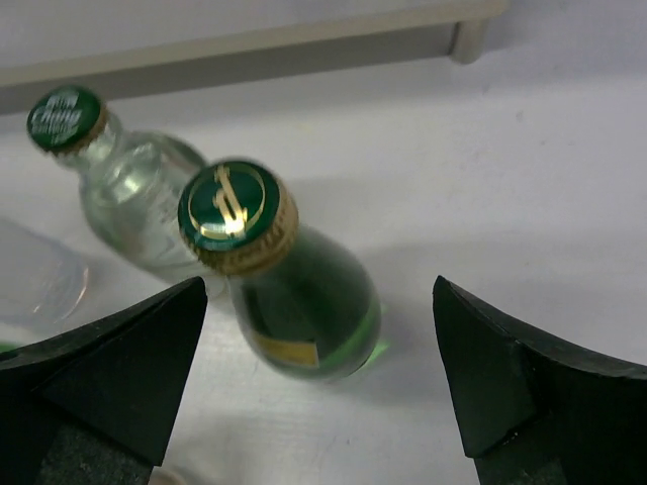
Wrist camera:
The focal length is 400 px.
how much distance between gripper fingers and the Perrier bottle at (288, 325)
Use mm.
18 mm
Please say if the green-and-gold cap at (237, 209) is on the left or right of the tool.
left
